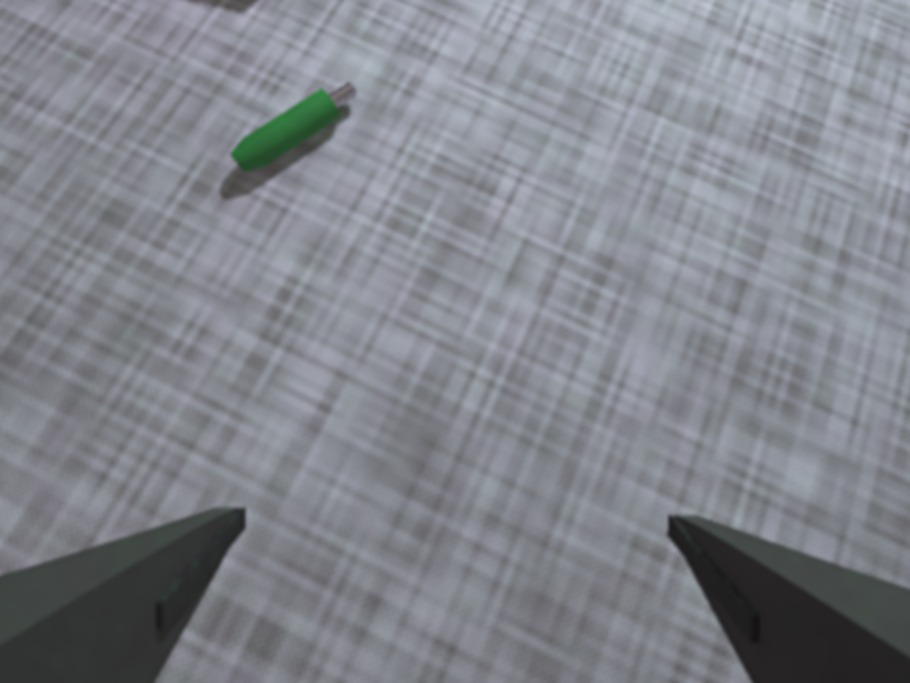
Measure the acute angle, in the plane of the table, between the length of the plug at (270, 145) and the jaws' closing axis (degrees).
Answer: about 40 deg
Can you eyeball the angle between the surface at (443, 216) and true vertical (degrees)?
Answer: about 90 deg
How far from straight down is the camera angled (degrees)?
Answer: about 10 deg
